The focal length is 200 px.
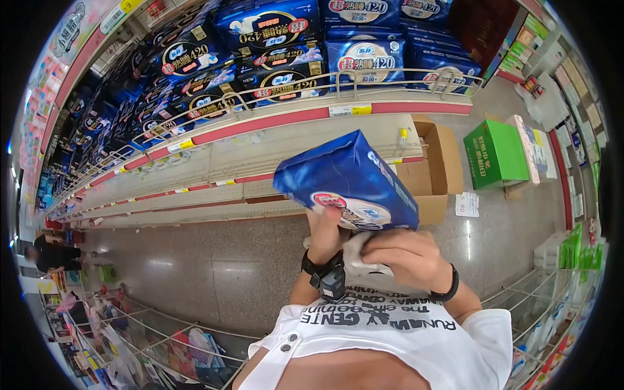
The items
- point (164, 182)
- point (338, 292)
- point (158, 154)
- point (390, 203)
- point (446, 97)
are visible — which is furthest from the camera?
point (164, 182)

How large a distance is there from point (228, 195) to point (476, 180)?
1.855 m

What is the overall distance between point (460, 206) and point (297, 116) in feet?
5.291

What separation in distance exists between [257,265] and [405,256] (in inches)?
56.11

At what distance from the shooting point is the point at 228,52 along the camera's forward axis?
10.26 inches

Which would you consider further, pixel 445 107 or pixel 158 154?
pixel 158 154

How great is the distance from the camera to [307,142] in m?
0.730

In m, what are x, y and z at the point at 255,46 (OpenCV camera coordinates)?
(-0.086, -0.232, 0.244)

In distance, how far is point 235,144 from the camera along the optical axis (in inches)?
26.96

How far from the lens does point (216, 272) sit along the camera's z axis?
4.537 feet

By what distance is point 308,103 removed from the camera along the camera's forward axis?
336 millimetres

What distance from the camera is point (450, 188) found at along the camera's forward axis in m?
1.101

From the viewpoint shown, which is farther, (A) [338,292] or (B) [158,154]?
(B) [158,154]

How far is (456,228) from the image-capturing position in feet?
4.194

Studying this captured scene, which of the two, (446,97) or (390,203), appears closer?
(390,203)

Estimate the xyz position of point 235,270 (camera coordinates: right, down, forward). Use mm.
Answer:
(-586, 610, 1404)

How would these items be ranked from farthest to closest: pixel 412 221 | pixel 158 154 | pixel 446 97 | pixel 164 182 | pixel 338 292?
pixel 164 182
pixel 158 154
pixel 446 97
pixel 338 292
pixel 412 221

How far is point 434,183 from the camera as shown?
129.8 cm

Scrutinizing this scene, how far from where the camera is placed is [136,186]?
0.693 meters

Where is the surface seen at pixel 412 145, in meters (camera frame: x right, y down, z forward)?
(0.354, -0.164, 0.613)

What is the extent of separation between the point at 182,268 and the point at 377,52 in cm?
192.0

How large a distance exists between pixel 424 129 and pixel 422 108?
122.4cm

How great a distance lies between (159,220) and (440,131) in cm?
238.4
